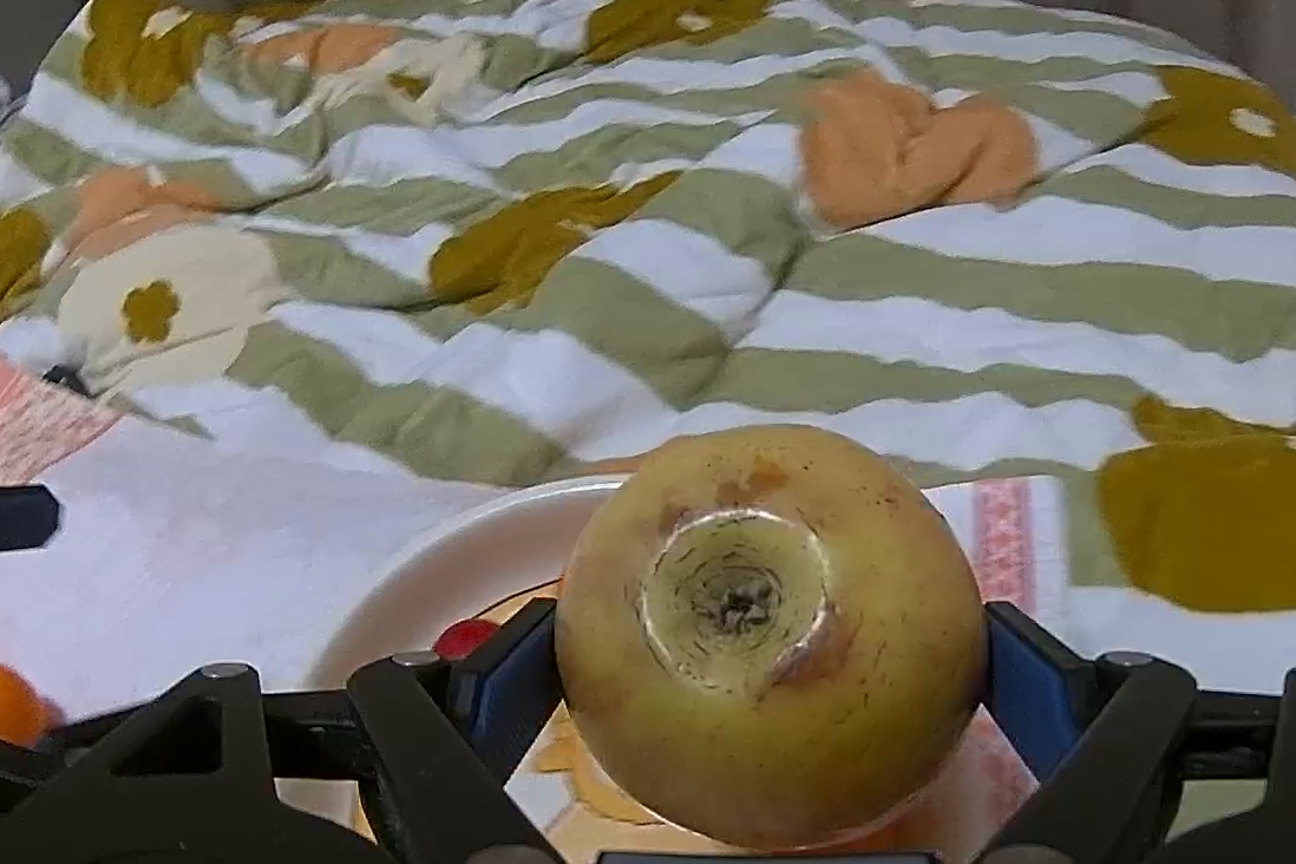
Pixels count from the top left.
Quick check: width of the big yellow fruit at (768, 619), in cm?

5.8 cm

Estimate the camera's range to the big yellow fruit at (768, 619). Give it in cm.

10.6 cm

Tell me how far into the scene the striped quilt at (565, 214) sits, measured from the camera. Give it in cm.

72.0 cm

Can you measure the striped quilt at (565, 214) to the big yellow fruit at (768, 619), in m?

0.663 m

